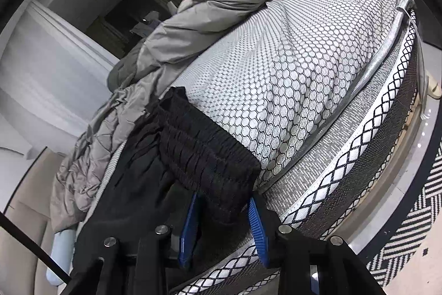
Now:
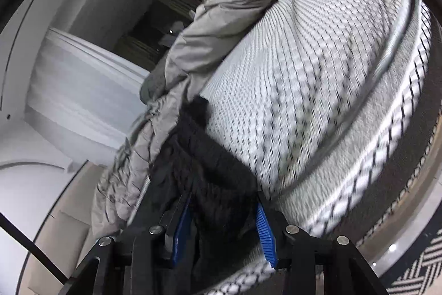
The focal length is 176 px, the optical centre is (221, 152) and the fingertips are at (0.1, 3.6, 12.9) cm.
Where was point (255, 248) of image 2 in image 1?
[244, 233]
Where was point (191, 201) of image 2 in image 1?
[197, 195]
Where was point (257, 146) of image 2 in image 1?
[251, 139]
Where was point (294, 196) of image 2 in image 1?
[279, 186]
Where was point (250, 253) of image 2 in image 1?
[240, 237]
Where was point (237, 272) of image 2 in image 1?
[227, 258]
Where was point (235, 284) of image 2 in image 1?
[225, 269]
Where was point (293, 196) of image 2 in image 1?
[278, 185]
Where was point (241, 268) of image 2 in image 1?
[230, 253]
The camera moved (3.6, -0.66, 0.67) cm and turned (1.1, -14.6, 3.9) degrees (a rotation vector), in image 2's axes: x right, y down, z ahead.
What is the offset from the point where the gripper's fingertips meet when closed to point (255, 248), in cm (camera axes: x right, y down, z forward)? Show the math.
In image 1: (244, 233)
Lens distortion: large, but it has little effect on this depth
Corrected for the turn = (244, 233) rotated by (-1.1, 14.6, -3.9) degrees = (299, 240)
Disparity in x = 299 − 255 = 44 px
Pixels from centre = 299 − 221 = 78 px
Depth = (focal length × move right − pixels from centre × move ahead) ÷ disparity = (176 × 3.6 − 78 × 0.67) ÷ 44 = (633.6 − 52.26) ÷ 44 = 581.34 ÷ 44 = 13.2 cm
Right of the camera ≈ 2.9 cm
Down from the camera ≈ 8.2 cm
Offset = (right, down, depth) − fingertips = (2.9, 8.2, 13.2) − (0.1, 3.6, 12.9) = (2.8, 4.6, 0.3) cm
Between the fingers? no
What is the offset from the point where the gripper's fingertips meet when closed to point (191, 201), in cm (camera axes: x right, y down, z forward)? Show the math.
In image 1: (197, 195)
Lens distortion: small
Corrected for the turn = (197, 195) rotated by (-1.1, 14.6, -3.9) degrees = (245, 199)
Disparity in x = 245 − 191 = 54 px
Pixels from centre = 245 − 221 = 24 px
Depth = (focal length × move right − pixels from centre × move ahead) ÷ disparity = (176 × 3.6 − 24 × 0.67) ÷ 54 = (633.6 − 16.08) ÷ 54 = 617.52 ÷ 54 = 11.4 cm
Right of the camera = (x − centre x) × depth ÷ focal length = (191 − 221) × 11.4 ÷ 176 = -1.9 cm
Down from the camera = (y − centre y) × depth ÷ focal length = (201 − 152) × 11.4 ÷ 176 = 3.2 cm
Offset = (right, down, depth) − fingertips = (-1.9, 3.2, 11.4) − (0.1, 3.6, 12.9) = (-2.0, -0.4, -1.5) cm
Between the fingers? maybe
